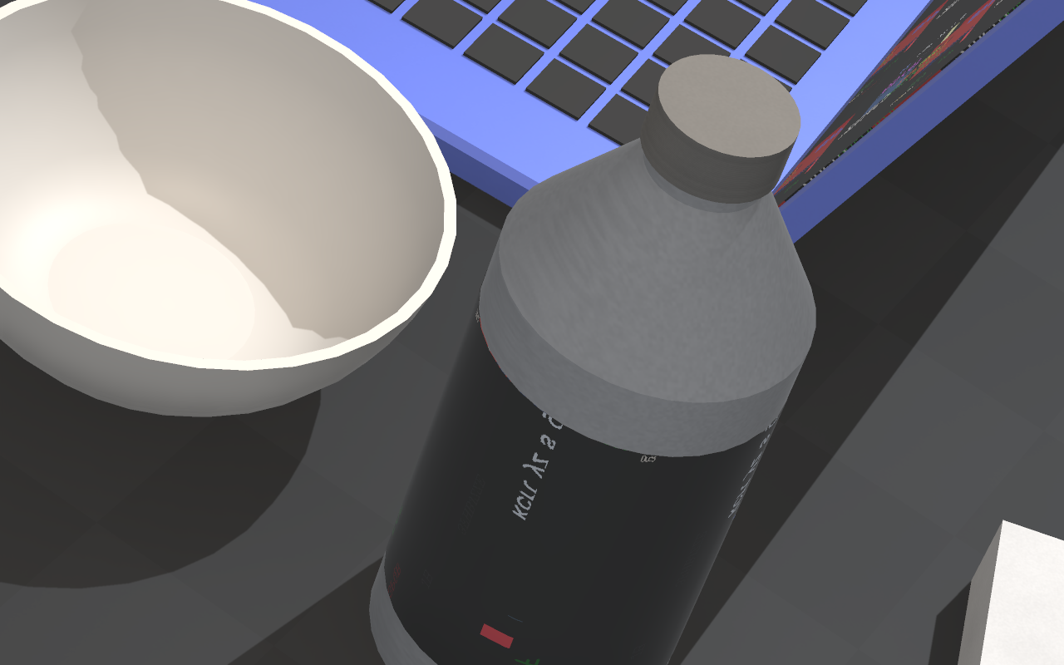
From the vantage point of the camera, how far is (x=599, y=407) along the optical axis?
814mm

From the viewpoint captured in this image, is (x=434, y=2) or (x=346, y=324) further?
(x=434, y=2)

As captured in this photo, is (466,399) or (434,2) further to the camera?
(434,2)

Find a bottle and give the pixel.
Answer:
[608, 394]

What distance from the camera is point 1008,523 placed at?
3.113 ft

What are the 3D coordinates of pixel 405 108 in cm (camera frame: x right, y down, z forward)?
(-3.0, -5.4, 95.7)

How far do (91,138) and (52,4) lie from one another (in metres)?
0.037

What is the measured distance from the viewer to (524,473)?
834mm

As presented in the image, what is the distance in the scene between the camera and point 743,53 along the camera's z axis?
1063mm

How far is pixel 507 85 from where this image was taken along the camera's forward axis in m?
1.029

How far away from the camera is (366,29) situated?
40.53 inches

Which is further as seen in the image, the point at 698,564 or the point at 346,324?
the point at 346,324

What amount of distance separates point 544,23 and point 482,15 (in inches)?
0.65

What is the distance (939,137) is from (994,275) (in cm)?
5.2

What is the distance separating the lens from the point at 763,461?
3.196ft

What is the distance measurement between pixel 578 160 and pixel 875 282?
85 mm

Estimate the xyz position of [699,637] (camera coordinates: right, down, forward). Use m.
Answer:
(0.039, 0.071, 0.928)

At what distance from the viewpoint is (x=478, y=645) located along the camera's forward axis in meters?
0.870
